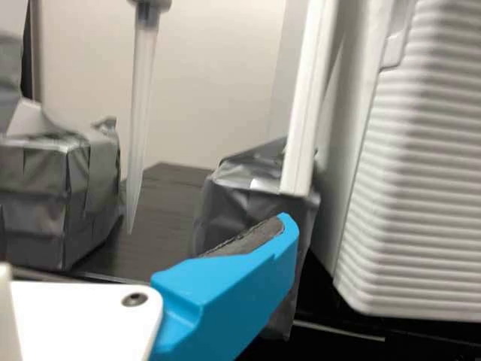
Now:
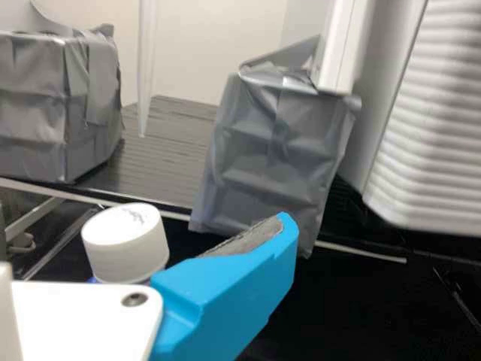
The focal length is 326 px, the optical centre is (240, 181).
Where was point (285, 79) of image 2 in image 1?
[254, 180]
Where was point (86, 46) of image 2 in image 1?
[87, 148]
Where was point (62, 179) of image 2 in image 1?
[60, 266]
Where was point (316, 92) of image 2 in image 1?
[279, 194]
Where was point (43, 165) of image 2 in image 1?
[43, 254]
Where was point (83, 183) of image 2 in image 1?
[80, 268]
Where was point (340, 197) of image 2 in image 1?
[320, 274]
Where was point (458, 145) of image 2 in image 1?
[404, 241]
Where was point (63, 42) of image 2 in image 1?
[66, 151]
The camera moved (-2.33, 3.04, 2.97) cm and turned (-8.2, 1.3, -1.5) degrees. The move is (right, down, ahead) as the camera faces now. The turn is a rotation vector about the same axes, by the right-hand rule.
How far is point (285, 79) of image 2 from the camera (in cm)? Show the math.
In image 1: (254, 180)
Lens distortion: small
With the camera's turn undone = (254, 180) rotated by (8.2, -1.3, 1.5) degrees = (247, 133)
Parallax in y = 133 - 79 = 54 px
Pixels from centre = 133 - 181 = -48 px
Depth = (focal length * move down - pixels from centre * move ahead) / parallax = (326 * 3.04 - (-48) * 2.97) / 54 = (991.04 - (-142.56)) / 54 = 1133.6 / 54 = 21.0 cm
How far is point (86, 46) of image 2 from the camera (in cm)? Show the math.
In image 1: (87, 148)
Lens distortion: small
With the camera's turn undone = (87, 148) rotated by (8.2, -1.3, 1.5) degrees = (75, 95)
Parallax in y = 95 - 46 = 49 px
Pixels from centre = 95 - 181 = -86 px
Depth = (focal length * move down - pixels from centre * move ahead) / parallax = (326 * 3.04 - (-86) * 2.97) / 49 = (991.04 - (-255.42)) / 49 = 1246.46 / 49 = 25.4 cm
